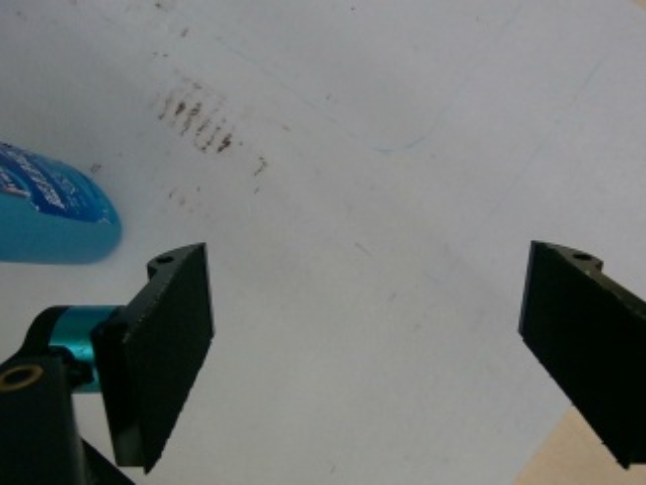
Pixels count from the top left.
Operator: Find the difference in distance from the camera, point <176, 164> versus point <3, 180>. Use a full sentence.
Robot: Along the optical axis, point <176, 164> is offset behind point <3, 180> by 111 mm.
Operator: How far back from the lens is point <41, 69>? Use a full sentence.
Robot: Point <41, 69> sits 347 mm from the camera.
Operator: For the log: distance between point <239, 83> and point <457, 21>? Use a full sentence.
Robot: A string stretched from point <239, 83> to point <457, 21> would measure 172 mm.
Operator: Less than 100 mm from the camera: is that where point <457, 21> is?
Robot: No
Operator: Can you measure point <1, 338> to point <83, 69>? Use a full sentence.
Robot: The Euclidean distance from point <1, 338> to point <83, 69> measures 219 mm.
